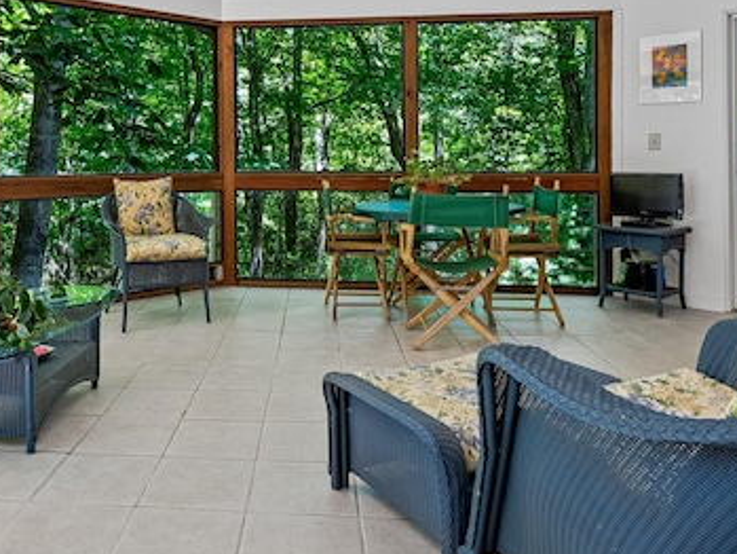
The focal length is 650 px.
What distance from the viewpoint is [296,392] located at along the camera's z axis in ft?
10.5

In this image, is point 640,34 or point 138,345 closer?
point 138,345

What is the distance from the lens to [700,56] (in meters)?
4.93

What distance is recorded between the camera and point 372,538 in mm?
2038

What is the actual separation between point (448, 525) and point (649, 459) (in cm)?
69

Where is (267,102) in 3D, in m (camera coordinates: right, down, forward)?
(-0.90, -1.55, 5.58)

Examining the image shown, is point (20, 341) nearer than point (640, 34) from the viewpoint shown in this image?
Yes

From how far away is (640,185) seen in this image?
5147mm

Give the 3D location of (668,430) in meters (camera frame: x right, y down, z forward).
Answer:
(0.43, 0.21, 1.09)

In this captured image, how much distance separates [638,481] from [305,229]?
4705mm

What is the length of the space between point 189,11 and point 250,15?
54 cm

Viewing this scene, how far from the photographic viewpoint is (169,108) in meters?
5.27

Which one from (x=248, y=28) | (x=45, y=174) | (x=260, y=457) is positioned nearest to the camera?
(x=260, y=457)

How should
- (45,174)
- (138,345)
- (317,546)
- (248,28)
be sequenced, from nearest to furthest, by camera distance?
1. (317,546)
2. (138,345)
3. (45,174)
4. (248,28)

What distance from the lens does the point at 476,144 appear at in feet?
18.4

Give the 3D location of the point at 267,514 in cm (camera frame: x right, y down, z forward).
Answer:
(-33, 72, 211)

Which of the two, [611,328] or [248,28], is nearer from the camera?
[611,328]

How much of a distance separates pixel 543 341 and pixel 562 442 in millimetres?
2883

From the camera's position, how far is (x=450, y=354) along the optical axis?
3.94 m

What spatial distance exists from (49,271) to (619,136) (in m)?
4.61

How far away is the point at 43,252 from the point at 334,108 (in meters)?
2.70

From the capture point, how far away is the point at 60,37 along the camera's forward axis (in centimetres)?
454

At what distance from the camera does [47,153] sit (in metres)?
4.60
